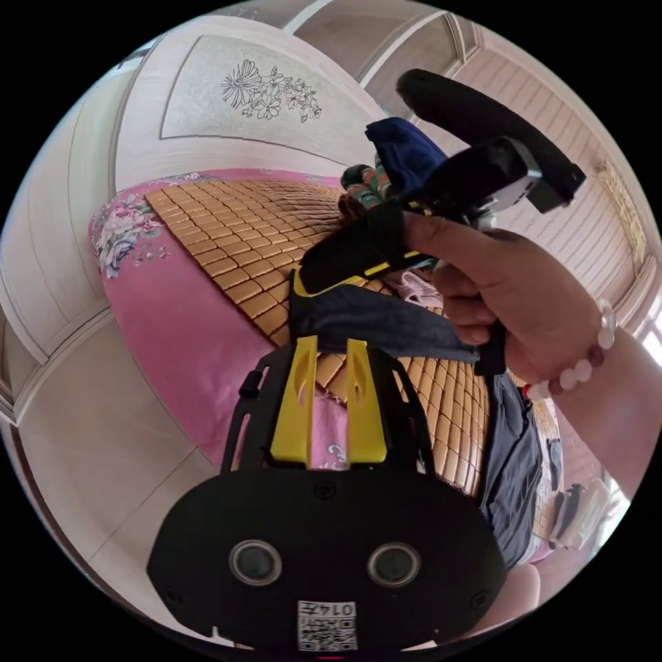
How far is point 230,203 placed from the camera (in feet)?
1.146

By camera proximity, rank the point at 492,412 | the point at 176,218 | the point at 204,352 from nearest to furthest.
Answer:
the point at 204,352 → the point at 176,218 → the point at 492,412

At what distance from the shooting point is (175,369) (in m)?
0.169

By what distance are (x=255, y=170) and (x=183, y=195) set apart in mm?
403

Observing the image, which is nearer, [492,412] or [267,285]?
[267,285]

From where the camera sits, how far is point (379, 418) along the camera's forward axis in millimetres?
74

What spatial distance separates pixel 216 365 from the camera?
19.2cm

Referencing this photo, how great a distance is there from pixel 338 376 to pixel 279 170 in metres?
0.919

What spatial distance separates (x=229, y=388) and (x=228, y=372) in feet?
0.062

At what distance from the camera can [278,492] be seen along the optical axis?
0.144 feet

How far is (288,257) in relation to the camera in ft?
1.068

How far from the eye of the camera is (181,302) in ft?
0.661

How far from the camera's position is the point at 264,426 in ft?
0.224

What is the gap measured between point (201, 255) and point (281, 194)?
384 millimetres

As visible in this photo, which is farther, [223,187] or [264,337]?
[223,187]

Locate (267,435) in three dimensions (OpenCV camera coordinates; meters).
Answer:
(-0.024, 0.037, 0.065)

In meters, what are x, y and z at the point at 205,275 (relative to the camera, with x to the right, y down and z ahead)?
(-0.182, -0.089, 0.234)

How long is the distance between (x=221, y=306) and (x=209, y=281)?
4.7 cm

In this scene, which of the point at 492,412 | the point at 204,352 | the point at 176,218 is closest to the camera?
the point at 204,352

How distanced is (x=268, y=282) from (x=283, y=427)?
0.251 meters

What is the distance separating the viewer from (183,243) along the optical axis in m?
0.237

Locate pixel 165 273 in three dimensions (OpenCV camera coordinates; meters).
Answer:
(-0.237, -0.091, 0.206)

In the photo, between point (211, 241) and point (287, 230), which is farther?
point (287, 230)
